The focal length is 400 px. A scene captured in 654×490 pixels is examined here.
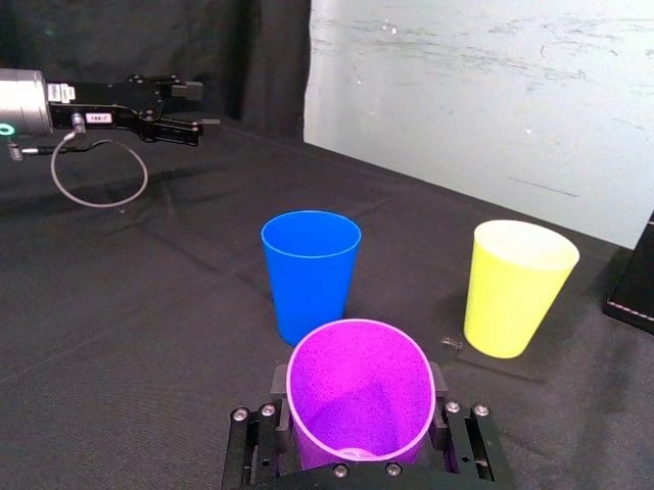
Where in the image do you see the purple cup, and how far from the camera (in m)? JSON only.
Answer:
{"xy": [358, 392], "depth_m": 0.185}

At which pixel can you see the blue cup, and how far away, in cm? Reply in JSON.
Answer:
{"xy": [309, 270], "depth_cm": 23.5}

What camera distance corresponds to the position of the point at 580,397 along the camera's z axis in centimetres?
25.4

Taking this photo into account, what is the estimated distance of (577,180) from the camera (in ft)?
2.187

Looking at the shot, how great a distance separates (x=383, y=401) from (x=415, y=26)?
0.797 m

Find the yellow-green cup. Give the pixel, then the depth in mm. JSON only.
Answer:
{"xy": [516, 287], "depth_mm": 243}

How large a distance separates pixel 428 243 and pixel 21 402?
1.154 feet

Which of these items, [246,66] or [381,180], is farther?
[246,66]

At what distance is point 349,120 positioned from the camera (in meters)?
0.978

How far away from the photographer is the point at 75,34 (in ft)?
2.329

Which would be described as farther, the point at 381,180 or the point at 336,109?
the point at 336,109

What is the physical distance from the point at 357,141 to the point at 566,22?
484 millimetres

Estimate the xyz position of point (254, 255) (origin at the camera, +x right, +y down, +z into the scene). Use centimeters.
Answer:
(-7.2, 0.4, 38.3)

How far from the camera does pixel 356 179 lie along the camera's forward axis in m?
0.571

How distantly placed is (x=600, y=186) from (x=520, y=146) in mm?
144

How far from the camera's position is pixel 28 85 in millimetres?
341

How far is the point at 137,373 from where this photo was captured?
0.255m

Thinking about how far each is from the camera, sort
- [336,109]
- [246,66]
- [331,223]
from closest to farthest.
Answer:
1. [331,223]
2. [246,66]
3. [336,109]

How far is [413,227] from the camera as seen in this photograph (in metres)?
0.451

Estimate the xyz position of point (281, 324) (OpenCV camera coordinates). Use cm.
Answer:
(-3.4, 5.0, 27.9)
